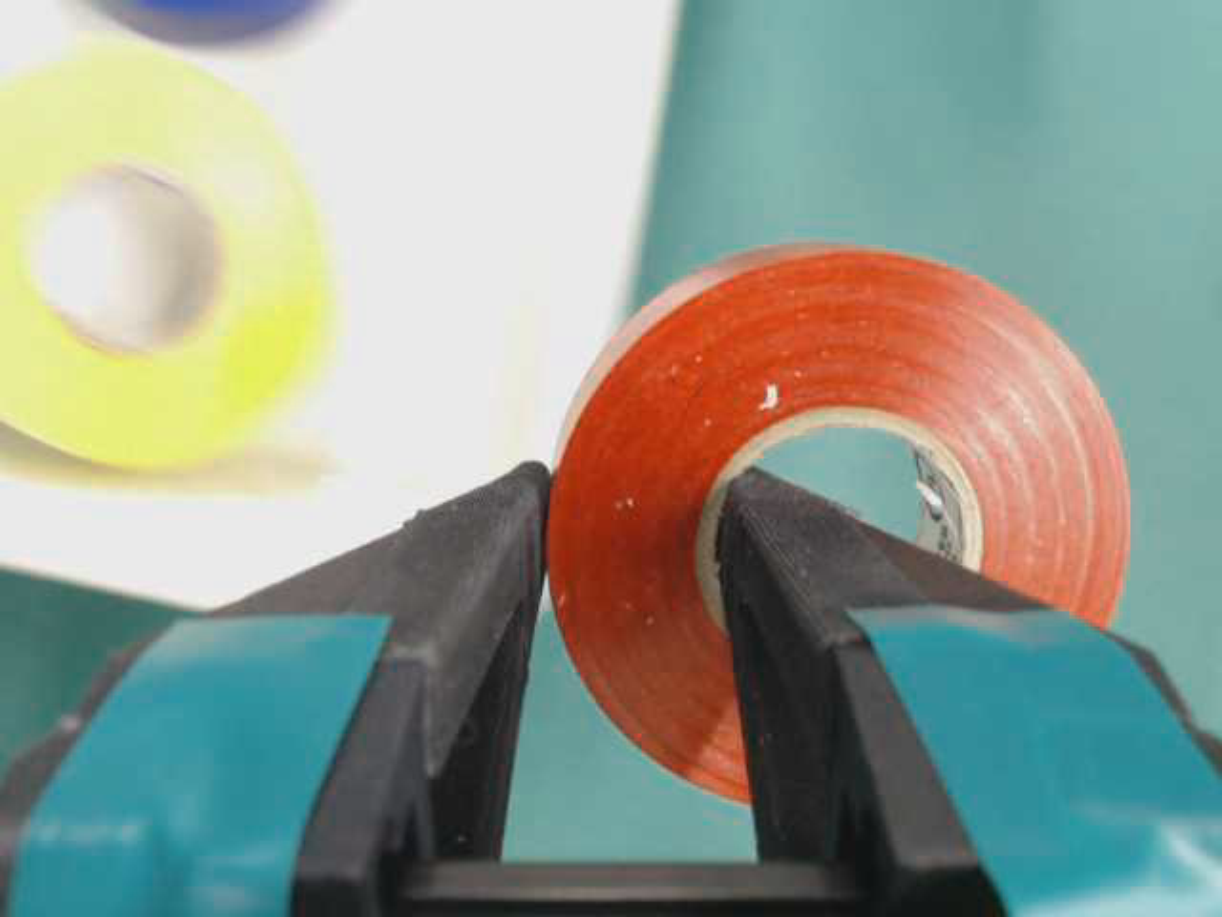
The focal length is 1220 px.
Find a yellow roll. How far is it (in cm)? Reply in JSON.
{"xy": [121, 106], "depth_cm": 21.7}
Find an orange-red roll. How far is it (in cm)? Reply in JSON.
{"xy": [791, 333], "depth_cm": 13.5}
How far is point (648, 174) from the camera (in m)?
0.260
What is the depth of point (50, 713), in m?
0.241
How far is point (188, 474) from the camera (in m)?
0.229
